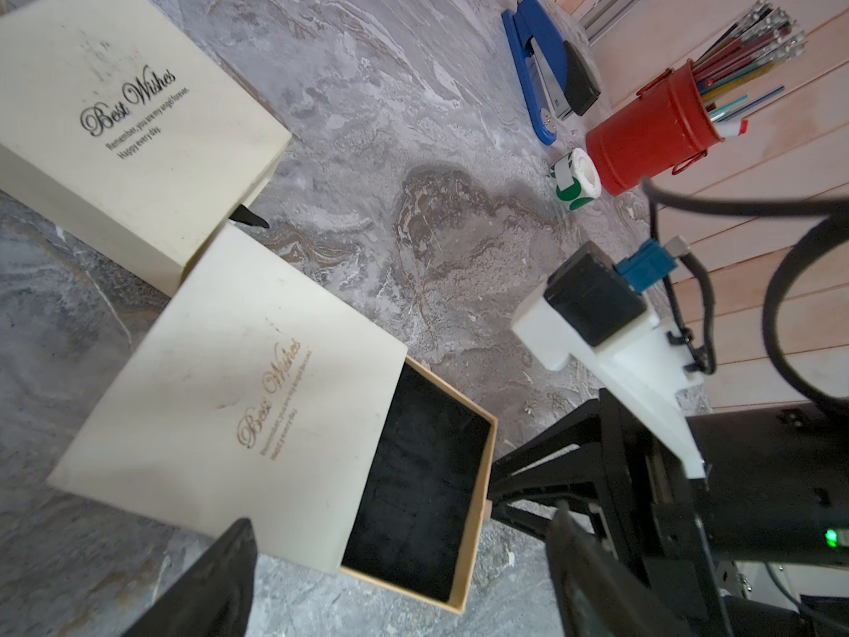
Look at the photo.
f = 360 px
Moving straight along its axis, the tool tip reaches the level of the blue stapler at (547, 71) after 383 millimeters.
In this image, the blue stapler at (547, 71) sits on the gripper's right.
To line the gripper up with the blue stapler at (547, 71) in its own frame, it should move 153 millimeters right and 142 millimeters up.
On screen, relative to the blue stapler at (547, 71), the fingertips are lower.
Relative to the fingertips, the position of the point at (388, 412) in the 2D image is higher.
